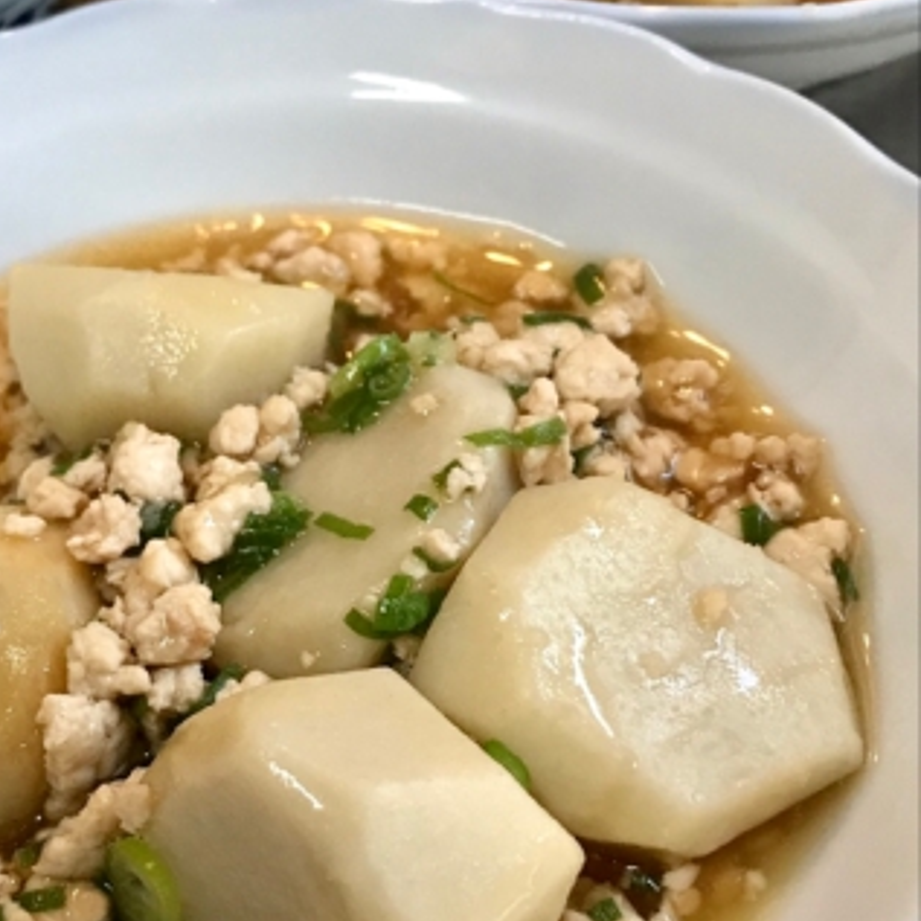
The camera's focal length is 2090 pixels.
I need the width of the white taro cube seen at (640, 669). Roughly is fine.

Around 37mm across.

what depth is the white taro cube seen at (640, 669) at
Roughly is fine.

Depth: 235mm.

